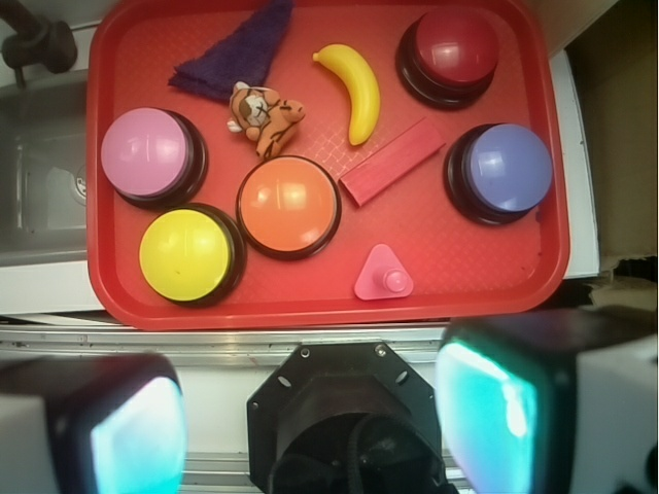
**Question:** If I'm looking through this camera, how far away is the spot at 109,19?
**Answer:** 0.287 m

**Question:** Please report the distance between the lens and the spot at 450,104.
**Answer:** 0.287 m

**Question:** does the camera sit more than 0.59 m from the spot at 246,436
Answer yes or no.
**Answer:** no

**Question:** How far back from the lens is the spot at 13,344?
**Answer:** 0.291 m

**Question:** how far away is the spot at 409,359 from the camera in this shot
**Answer:** 0.280 m

**Question:** Can you tell how far the spot at 74,297 is from the camera?
**Answer:** 0.292 m

